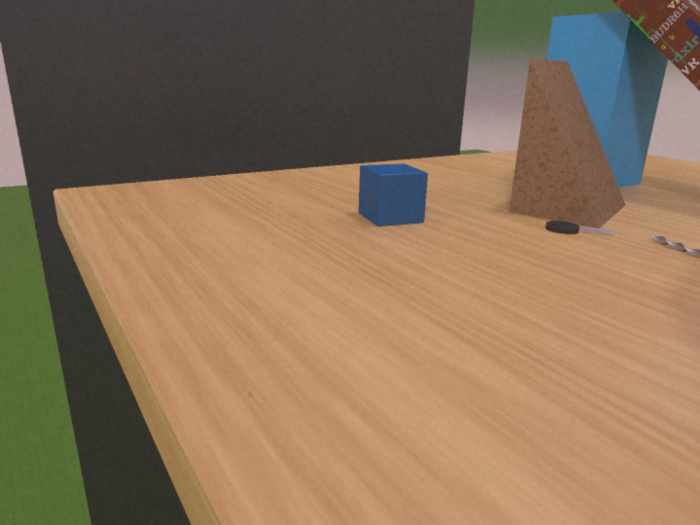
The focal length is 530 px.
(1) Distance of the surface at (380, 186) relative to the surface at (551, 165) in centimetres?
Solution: 12.0
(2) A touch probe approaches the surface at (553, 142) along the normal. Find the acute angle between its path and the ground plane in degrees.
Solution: 0
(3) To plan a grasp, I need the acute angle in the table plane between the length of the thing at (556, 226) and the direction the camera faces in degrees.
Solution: 73
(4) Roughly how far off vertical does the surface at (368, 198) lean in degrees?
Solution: 0
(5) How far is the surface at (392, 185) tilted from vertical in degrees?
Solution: 0
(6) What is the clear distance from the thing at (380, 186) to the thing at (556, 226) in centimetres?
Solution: 7.8
